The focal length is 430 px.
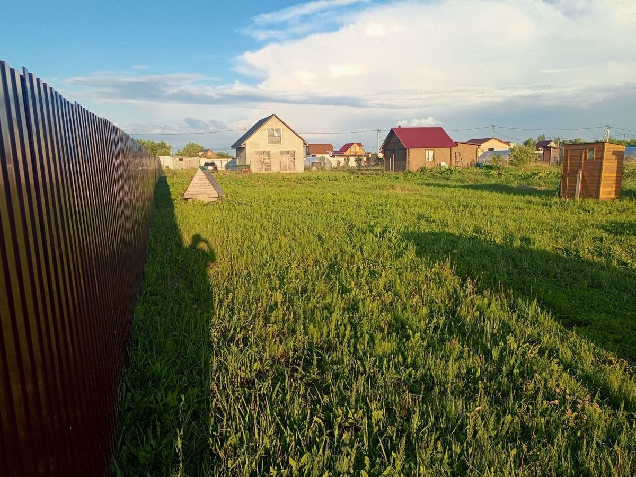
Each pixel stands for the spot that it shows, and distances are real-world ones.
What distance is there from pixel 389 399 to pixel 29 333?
262 cm

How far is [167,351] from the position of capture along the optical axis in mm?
4083

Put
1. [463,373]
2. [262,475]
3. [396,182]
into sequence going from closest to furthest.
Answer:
[262,475], [463,373], [396,182]

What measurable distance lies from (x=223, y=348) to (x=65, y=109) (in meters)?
2.48

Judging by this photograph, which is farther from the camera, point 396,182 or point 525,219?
point 396,182

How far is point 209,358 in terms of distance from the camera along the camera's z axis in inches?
157

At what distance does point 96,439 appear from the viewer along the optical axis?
7.87 ft

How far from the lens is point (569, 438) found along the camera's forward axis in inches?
119

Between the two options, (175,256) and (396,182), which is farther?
(396,182)

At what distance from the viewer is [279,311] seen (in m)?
5.06

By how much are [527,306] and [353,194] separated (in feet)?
45.0

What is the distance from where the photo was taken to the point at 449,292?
598 cm

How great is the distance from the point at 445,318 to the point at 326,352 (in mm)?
1702

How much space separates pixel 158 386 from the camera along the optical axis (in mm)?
3559

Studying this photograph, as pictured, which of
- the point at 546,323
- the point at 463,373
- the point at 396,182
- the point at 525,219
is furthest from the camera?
the point at 396,182

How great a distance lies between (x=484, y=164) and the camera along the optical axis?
48.1 m

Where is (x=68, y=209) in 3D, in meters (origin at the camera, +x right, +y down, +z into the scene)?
(-1.38, -0.16, 2.39)

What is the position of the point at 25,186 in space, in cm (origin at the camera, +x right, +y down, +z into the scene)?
(-113, -20, 167)

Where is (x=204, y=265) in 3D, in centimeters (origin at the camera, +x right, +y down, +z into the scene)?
(-184, 44, 696)

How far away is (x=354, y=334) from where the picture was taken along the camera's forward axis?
461cm

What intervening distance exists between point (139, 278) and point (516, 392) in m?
5.03

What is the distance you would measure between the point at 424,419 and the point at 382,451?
1.77 ft

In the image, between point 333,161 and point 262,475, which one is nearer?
point 262,475
